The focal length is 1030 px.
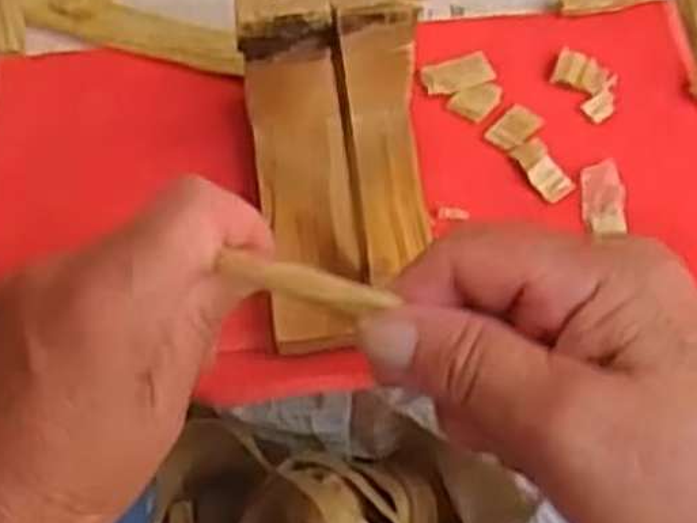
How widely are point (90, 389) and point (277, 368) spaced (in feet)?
0.368

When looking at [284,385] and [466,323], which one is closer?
[466,323]

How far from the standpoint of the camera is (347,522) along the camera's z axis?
1.565ft

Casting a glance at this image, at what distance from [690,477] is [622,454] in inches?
0.54

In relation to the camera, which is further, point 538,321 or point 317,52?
point 317,52

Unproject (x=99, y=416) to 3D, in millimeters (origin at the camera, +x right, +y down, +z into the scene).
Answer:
(-64, 40, 264)

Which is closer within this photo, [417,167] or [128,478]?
[128,478]

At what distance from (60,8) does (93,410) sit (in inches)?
9.16

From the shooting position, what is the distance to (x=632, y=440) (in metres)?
0.210

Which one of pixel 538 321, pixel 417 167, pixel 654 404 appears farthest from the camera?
pixel 417 167

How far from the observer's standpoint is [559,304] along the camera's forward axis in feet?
0.768

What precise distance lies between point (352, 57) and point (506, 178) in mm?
78

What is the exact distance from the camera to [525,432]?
220mm

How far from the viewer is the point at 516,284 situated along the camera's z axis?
0.240 metres

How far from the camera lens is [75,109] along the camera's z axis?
412 millimetres

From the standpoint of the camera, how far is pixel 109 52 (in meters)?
0.423

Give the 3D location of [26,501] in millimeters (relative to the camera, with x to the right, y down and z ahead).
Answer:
(-82, 61, 259)

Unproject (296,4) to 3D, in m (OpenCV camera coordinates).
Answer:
(-0.017, -0.083, 0.334)

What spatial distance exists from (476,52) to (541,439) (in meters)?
0.233

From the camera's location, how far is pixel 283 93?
1.190ft

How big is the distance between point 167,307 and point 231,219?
0.101 feet

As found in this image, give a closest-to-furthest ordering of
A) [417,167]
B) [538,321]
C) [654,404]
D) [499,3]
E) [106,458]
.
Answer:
[654,404] → [538,321] → [106,458] → [417,167] → [499,3]

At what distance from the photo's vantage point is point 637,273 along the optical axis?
230 mm
